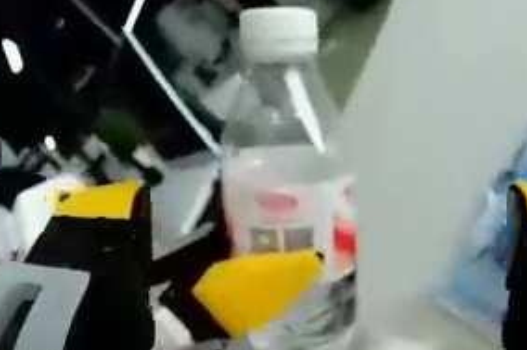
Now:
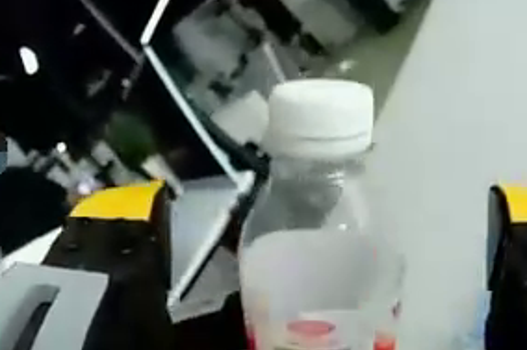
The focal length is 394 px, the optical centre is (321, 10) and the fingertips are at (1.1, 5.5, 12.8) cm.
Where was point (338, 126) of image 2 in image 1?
[289, 29]
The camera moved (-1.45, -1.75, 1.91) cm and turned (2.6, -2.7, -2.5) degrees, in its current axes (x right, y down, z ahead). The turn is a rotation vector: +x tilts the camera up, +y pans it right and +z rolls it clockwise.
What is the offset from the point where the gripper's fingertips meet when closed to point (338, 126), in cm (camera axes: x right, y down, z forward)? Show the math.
In image 1: (289, 29)
Lens distortion: small
Without the rotation = (289, 29) rotated by (-2.6, 2.7, 2.5) degrees = (306, 46)
Disparity in y = 46 - 126 = -80 px
Pixels from centre = 46 - 10 = 36 px
Depth = (focal length × move down - pixels from centre × move ahead) / disparity = (394 × (-1.75) - 36 × 1.91) / (-80) = (-689.5 - 68.76) / (-80) = -758.26 / (-80) = 9.5 cm
Right of the camera = (x - centre x) × depth / focal length = (338 - 321) × 9.5 / 394 = 0.4 cm
Down from the camera = (y - centre y) × depth / focal length = (126 - 10) × 9.5 / 394 = 2.8 cm
From the fingertips = (right, down, depth) - fingertips = (0.4, 2.8, 9.5) - (1.1, 5.5, 12.8) = (-0.7, -2.7, -3.3) cm
Between the fingers? no
